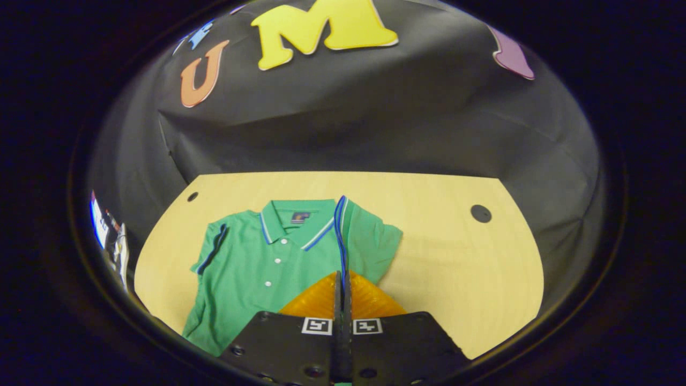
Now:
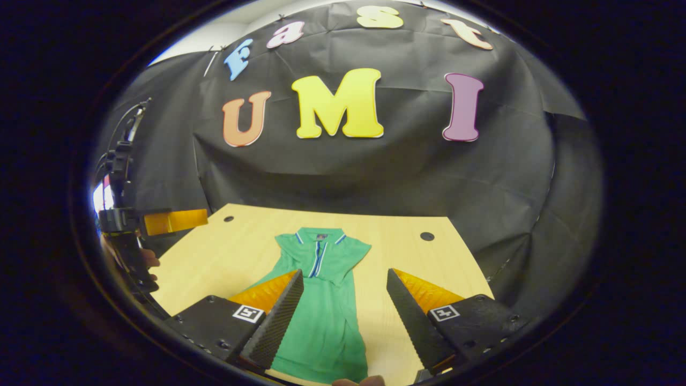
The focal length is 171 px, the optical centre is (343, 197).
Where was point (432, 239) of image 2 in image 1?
[489, 219]
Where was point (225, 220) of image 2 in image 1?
[189, 199]
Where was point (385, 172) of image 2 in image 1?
[408, 101]
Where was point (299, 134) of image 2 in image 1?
[262, 66]
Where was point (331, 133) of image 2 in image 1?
[307, 51]
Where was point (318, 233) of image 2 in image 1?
[295, 211]
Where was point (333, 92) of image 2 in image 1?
[307, 9]
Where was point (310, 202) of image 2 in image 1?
[293, 158]
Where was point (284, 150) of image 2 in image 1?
[247, 93]
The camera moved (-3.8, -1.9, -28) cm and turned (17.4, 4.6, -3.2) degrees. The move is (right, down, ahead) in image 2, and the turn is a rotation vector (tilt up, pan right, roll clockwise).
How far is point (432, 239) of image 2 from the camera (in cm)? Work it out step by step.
Same point in image 1: (489, 219)
Lens distortion: too large to triangulate
Depth by eye: about 53.2 cm
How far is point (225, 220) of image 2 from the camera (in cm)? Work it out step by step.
Same point in image 1: (189, 199)
Lens distortion: too large to triangulate
Depth by eye: about 65.1 cm
